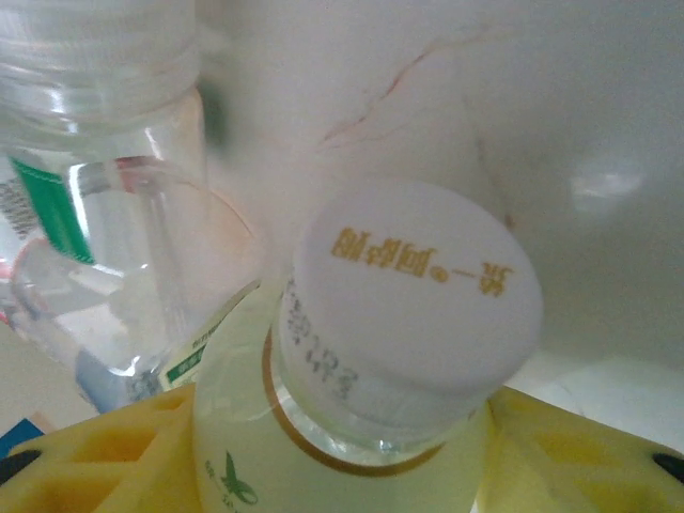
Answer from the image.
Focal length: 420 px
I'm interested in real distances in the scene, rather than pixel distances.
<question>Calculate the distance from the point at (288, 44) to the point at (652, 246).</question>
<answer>About 7.6 cm apart.</answer>
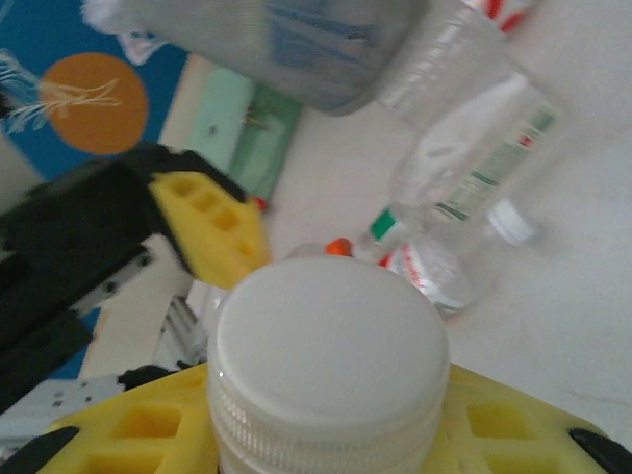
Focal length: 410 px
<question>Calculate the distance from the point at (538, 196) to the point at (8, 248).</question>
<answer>About 32.6 cm apart.</answer>
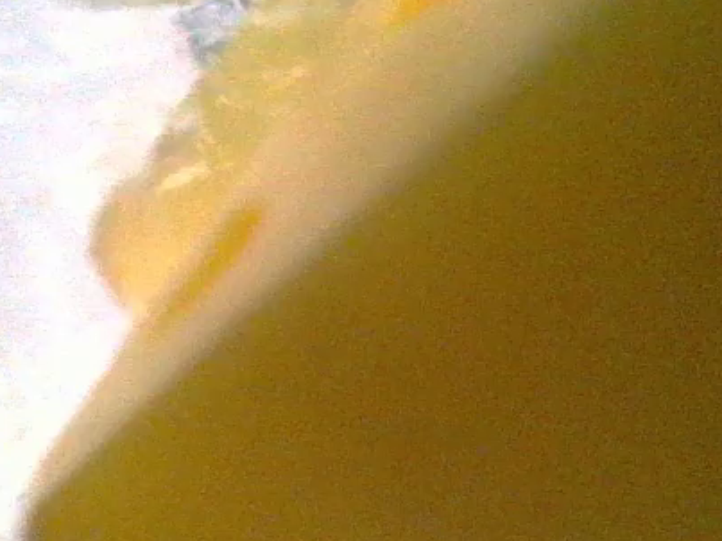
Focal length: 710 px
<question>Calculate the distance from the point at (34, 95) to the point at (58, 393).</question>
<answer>About 16.3 cm apart.</answer>
